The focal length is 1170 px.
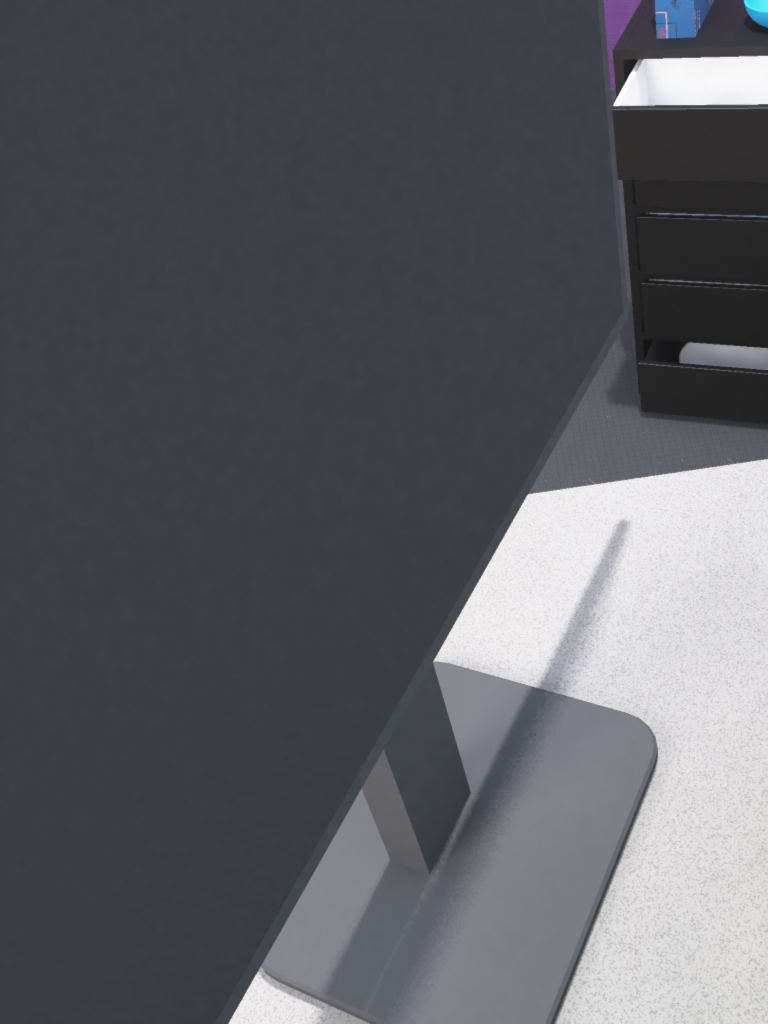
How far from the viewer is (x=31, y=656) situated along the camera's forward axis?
32.4cm

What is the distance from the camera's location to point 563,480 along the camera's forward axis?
2188 mm

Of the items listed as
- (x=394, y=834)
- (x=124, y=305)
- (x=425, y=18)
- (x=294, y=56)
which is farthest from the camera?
(x=394, y=834)

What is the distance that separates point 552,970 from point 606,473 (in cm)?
164.9

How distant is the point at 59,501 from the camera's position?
32.2 cm

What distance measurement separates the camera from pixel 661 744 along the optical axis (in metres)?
0.68

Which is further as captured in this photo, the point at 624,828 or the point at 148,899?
the point at 624,828

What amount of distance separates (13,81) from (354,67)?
0.16m

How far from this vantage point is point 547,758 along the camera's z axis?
679 mm

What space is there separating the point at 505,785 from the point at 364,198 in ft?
1.22

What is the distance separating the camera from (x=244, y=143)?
0.36 meters

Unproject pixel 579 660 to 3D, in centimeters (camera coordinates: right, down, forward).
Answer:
(12.3, 9.4, 73.6)

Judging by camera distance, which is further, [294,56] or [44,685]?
[294,56]

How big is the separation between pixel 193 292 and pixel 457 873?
0.40m

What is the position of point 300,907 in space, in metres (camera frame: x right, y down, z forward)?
(-0.046, 0.218, 0.644)

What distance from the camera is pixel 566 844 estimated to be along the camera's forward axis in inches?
25.11

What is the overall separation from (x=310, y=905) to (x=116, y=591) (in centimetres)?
35.4

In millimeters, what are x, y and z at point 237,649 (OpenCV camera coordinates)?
(-52, 49, 413)

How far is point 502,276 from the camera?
0.55 metres

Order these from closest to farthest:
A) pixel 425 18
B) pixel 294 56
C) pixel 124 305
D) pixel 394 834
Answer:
pixel 124 305, pixel 294 56, pixel 425 18, pixel 394 834

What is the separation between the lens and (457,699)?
2.370 ft

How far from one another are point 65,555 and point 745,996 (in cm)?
42.5
